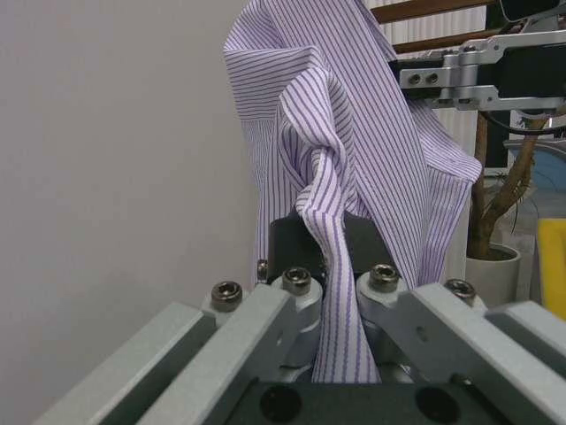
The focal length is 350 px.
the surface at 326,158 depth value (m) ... 0.160
